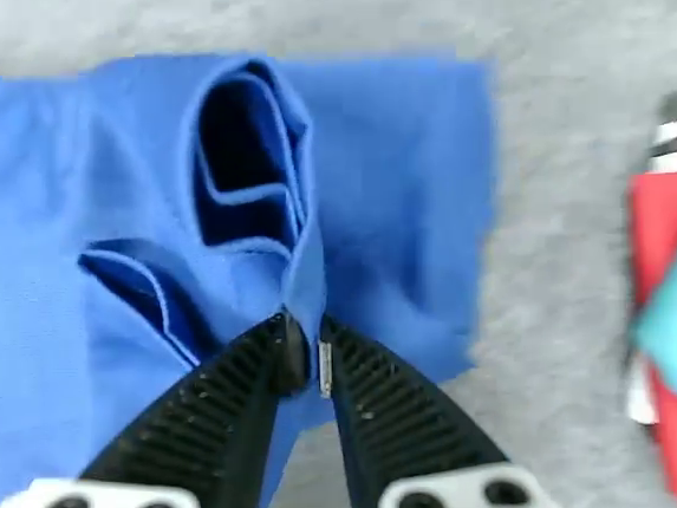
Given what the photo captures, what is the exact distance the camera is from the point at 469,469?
0.263ft

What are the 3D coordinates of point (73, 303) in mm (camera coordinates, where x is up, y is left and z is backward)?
(-17, 94, -190)

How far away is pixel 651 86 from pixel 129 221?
213 mm

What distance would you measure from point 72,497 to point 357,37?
17.8 cm

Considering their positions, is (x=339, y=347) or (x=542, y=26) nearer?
(x=339, y=347)

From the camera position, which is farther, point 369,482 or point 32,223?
point 32,223

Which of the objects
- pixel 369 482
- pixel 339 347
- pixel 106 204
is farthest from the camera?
pixel 106 204

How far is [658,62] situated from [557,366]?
13.3 centimetres

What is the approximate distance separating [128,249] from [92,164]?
0.031 m

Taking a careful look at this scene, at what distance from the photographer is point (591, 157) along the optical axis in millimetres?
222

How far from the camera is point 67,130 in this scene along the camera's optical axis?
7.23 inches

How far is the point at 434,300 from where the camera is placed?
206 mm

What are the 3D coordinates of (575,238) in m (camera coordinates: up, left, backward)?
(0.007, -0.098, -0.225)

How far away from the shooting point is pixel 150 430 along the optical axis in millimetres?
89

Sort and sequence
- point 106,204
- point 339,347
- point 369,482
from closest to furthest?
point 369,482 < point 339,347 < point 106,204

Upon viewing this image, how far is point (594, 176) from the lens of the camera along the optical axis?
0.223 metres

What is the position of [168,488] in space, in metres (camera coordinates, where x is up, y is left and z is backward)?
(-0.034, 0.025, -0.078)

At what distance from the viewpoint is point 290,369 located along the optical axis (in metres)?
0.116

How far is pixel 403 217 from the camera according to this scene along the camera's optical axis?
20.3cm

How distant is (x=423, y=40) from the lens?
20.6cm

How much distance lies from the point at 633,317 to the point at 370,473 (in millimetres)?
194

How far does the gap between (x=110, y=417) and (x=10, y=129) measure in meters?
0.107
